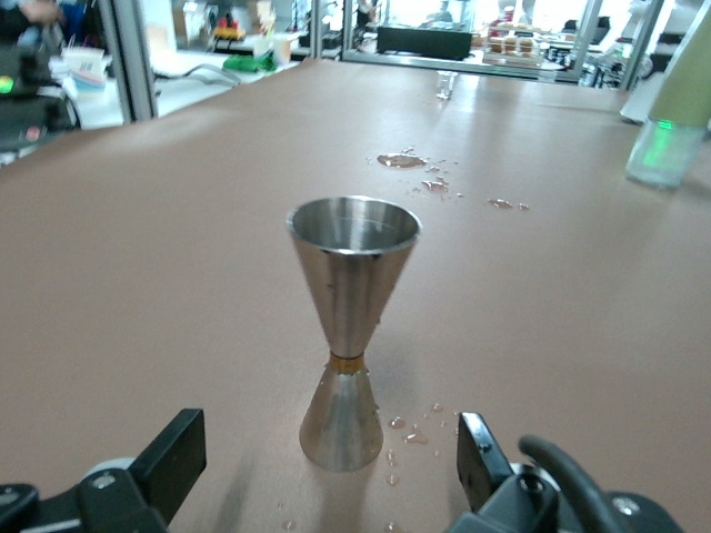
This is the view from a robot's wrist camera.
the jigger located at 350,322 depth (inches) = 6.2
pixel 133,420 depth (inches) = 8.4
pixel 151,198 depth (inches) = 17.5
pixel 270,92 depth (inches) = 39.9
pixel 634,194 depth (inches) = 22.3
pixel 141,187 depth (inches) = 18.4
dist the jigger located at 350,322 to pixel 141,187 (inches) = 15.9
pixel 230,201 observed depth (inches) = 17.9
